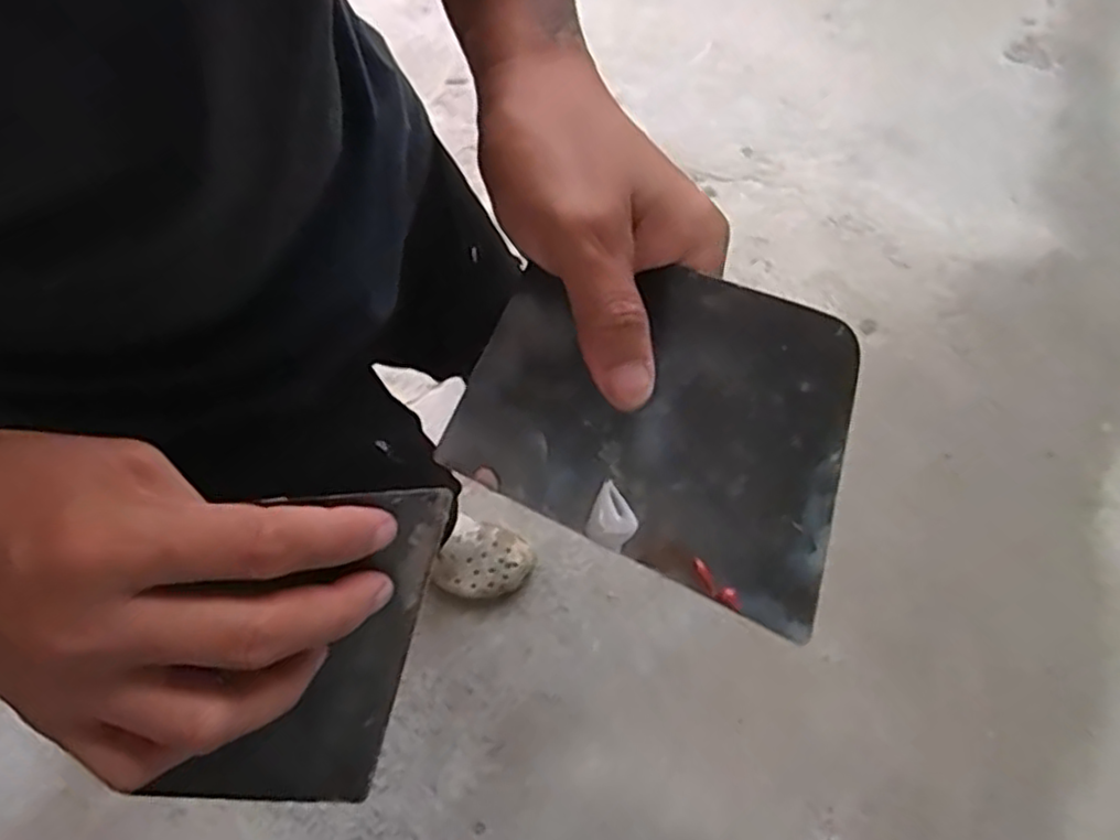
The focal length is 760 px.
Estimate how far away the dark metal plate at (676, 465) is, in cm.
25.0
